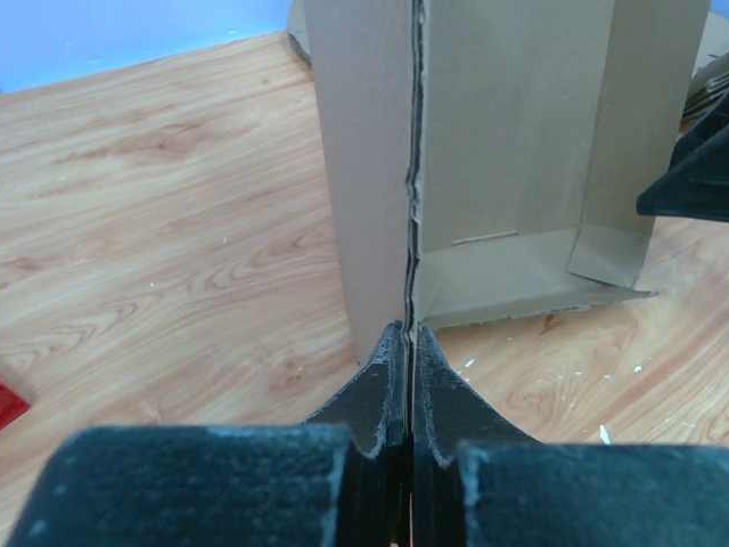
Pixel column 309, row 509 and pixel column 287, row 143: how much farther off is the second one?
~46.2 centimetres.
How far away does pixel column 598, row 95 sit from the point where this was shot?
~33.7 centimetres.
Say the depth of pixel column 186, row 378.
~33.7 centimetres.
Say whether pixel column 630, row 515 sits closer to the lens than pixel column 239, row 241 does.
Yes.
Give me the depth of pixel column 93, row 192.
~44.4 centimetres.
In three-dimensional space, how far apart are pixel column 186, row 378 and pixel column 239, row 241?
~12.3 centimetres.
